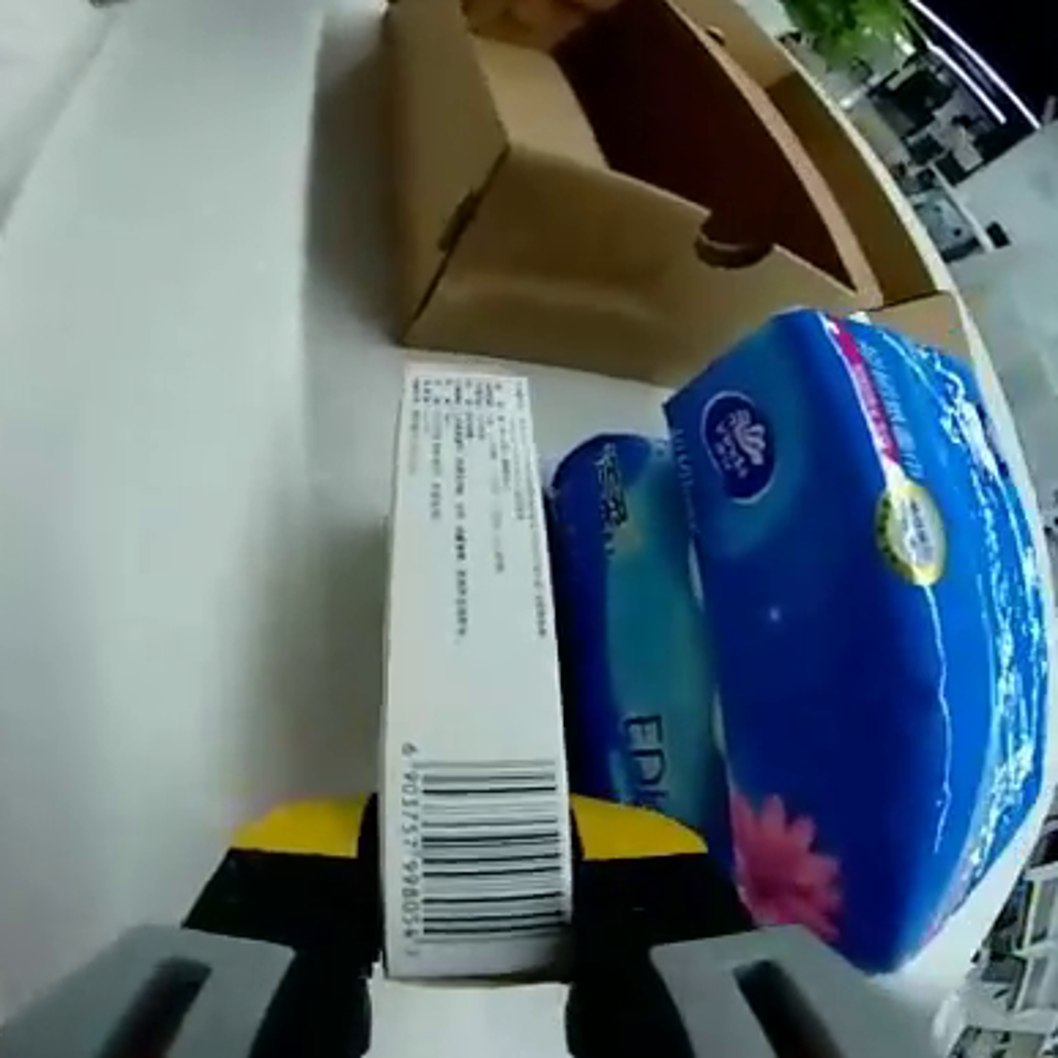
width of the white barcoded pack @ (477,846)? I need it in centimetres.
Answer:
Probably around 3 centimetres.
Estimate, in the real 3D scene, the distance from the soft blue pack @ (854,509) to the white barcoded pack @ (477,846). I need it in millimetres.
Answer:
About 86 millimetres, straight-line.
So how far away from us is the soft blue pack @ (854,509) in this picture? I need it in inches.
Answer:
Close to 3 inches.
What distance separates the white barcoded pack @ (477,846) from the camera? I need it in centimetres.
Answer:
8 centimetres from the camera.
